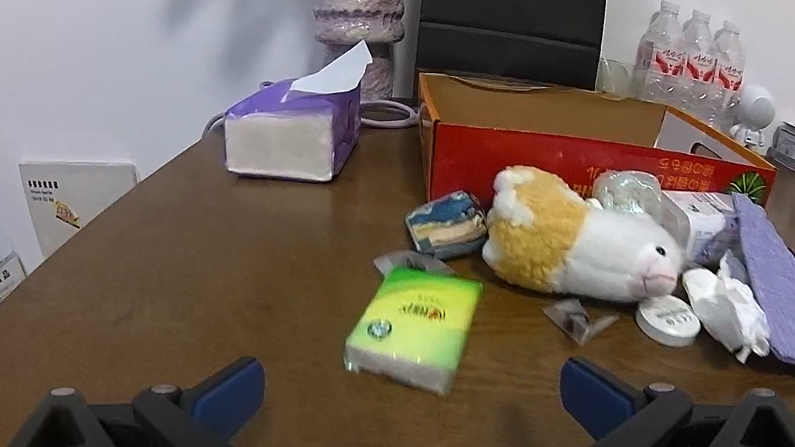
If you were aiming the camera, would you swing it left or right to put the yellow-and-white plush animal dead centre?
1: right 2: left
1
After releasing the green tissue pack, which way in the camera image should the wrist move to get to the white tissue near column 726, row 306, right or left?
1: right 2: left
1
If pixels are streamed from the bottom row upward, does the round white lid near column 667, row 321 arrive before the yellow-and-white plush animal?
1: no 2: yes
2
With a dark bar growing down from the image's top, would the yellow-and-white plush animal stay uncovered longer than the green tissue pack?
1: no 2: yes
1
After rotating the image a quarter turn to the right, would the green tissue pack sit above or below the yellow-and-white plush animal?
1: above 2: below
1
